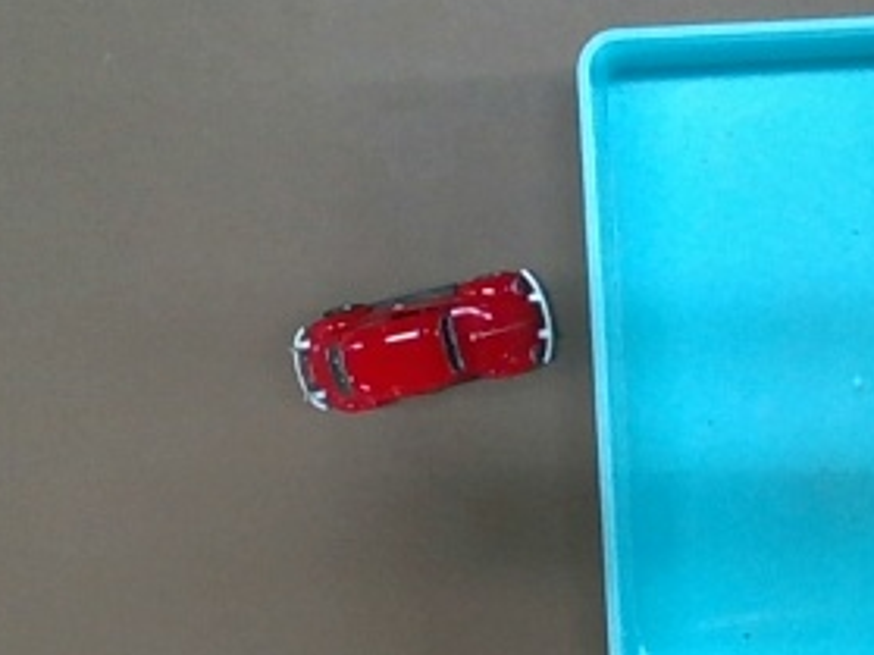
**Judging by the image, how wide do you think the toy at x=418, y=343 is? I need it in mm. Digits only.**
41

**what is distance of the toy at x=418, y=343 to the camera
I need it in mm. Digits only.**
519

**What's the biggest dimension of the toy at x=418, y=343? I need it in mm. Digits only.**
117

